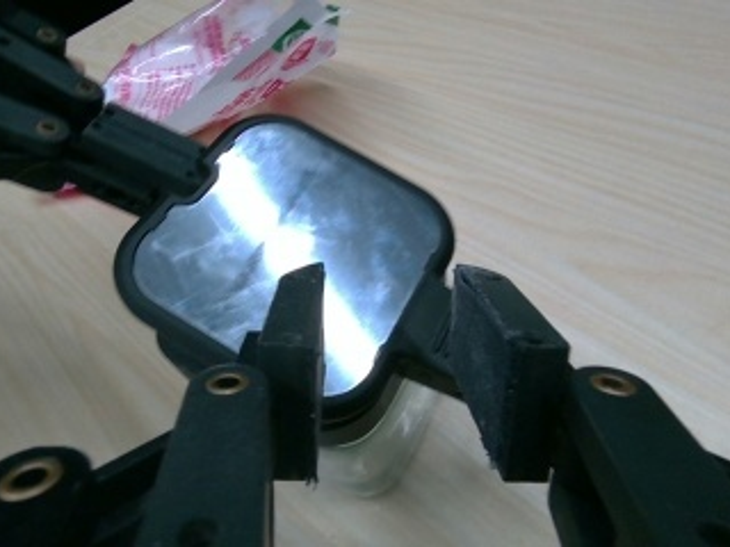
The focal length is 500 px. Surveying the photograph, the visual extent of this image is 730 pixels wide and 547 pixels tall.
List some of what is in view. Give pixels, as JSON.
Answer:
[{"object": "small clear jar", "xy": [377, 441]}]

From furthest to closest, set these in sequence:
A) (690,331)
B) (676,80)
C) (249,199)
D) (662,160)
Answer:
(676,80) > (662,160) > (690,331) > (249,199)

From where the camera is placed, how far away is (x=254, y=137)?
0.154 m

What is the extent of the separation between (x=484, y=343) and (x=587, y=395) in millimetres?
20

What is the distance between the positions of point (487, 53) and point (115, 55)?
315mm

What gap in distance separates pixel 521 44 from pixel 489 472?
292 mm

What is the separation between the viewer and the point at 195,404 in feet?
0.211

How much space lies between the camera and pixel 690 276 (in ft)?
0.739

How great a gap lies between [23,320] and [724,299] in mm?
342

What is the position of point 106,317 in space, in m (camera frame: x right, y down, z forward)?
(-0.136, 0.023, 0.255)

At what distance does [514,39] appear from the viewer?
0.354m

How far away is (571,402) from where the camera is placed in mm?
70

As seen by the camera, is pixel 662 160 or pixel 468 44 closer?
pixel 662 160

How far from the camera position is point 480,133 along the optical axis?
0.983 ft

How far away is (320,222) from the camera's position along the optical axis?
148 mm

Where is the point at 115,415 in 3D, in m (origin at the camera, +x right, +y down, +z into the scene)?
(-0.114, 0.065, 0.221)

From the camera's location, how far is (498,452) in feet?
0.261

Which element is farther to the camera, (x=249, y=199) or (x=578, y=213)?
(x=578, y=213)
